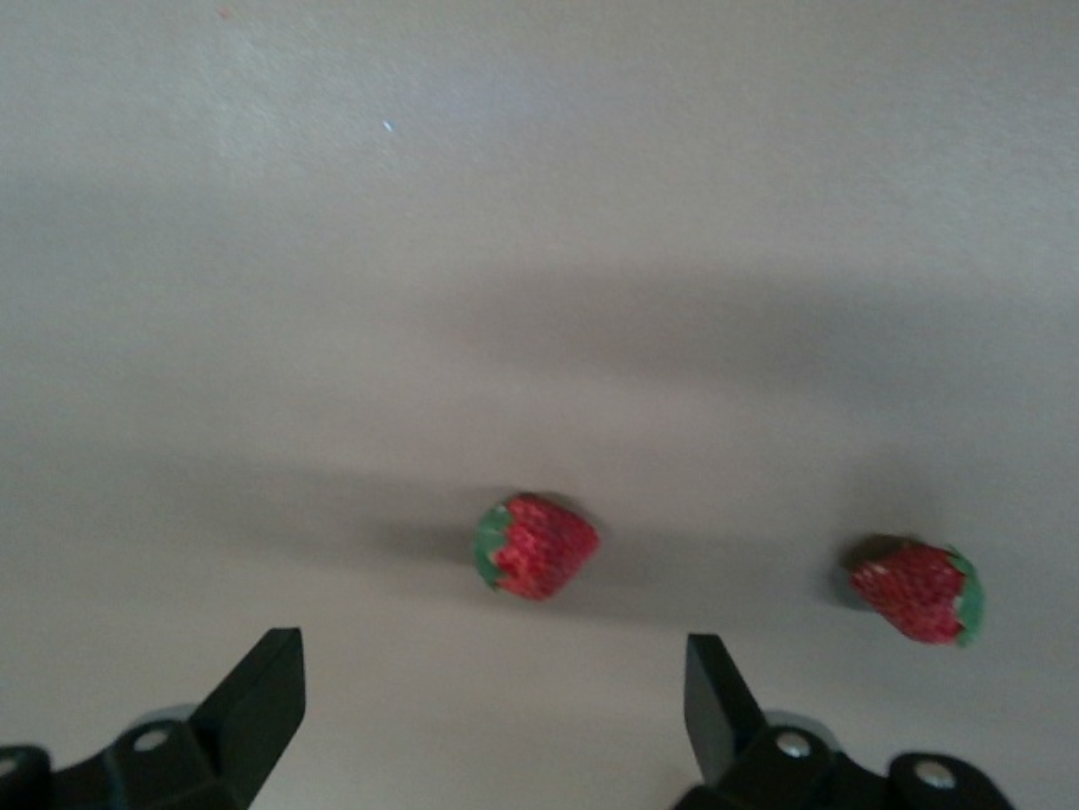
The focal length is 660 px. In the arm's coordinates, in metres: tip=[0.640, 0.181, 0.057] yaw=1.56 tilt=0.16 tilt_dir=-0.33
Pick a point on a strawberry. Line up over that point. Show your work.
Strawberry: at (533, 544)
Going straight down, the gripper lands at: (513, 567)
Offset right in the image ≈ 0.006 m
Offset up in the image ≈ 0.006 m
Image right, in the arm's axes = (cos(yaw), sin(yaw)) = (cos(1.56), sin(1.56)) = (0.011, 1.000)
Image up, in the arm's axes = (-sin(yaw), cos(yaw)) = (-1.000, 0.011)
Move = offset right × image right + offset up × image up = 0.006 × (0.011, 1.000) + 0.006 × (-1.000, 0.011) = (-0.006, 0.006) m
Goal = tip + move = (0.640, 0.181) + (-0.006, 0.006) = (0.634, 0.187) m
Length of the move = √((-0.006)² + 0.006²) = 0.008 m
Already lined up (within 0.02 m)? 0.008 < 0.02, so yes
